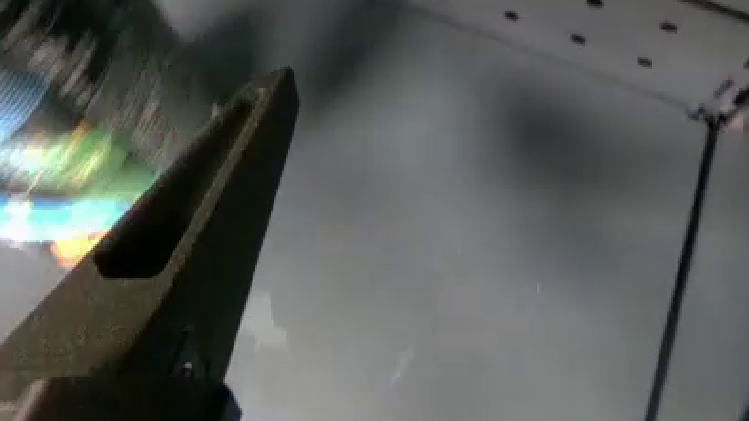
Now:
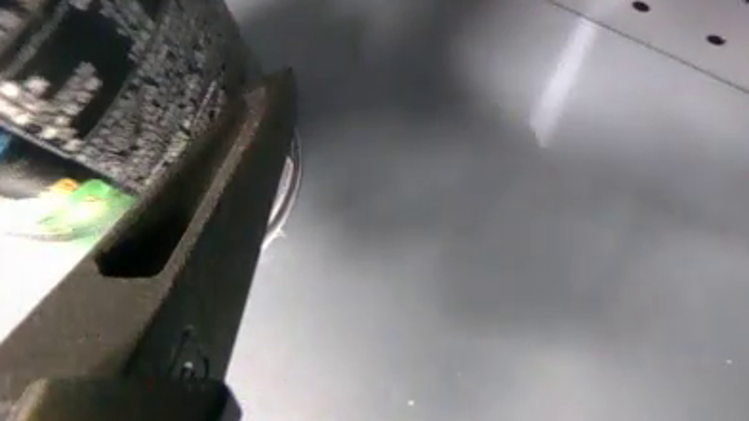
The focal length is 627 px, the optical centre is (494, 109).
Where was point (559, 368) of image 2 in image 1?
[394, 312]
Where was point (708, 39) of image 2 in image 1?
[510, 17]
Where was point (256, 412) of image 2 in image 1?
hidden
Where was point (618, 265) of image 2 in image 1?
[447, 220]
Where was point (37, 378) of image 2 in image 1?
on the gripper
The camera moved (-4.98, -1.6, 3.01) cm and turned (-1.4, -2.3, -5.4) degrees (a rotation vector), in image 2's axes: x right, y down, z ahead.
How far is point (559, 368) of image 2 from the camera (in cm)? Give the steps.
In image 1: (394, 312)
Lens distortion: small
With the camera's turn undone = (394, 312) rotated by (1.4, 2.3, 5.4) degrees = (403, 285)
Disparity in x = 403 - 559 = -156 px
Pixels from centre = 403 - 494 = -91 px
Depth = (focal length * move right - pixels from centre * move ahead) / disparity = (627 * (-4.98) - (-91) * 3.01) / (-156) = (-3122.46 - (-273.91)) / (-156) = -2848.55 / (-156) = 18.3 cm
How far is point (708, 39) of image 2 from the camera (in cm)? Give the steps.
In image 1: (510, 17)
Lens distortion: small
With the camera's turn undone = (510, 17) rotated by (1.4, 2.3, 5.4) degrees = (545, 4)
Disparity in x = 545 - 708 = -163 px
Pixels from centre = 545 - 494 = 51 px
Depth = (focal length * move right - pixels from centre * move ahead) / disparity = (627 * (-4.98) - 51 * 3.01) / (-163) = (-3122.46 - 153.51) / (-163) = -3275.97 / (-163) = 20.1 cm
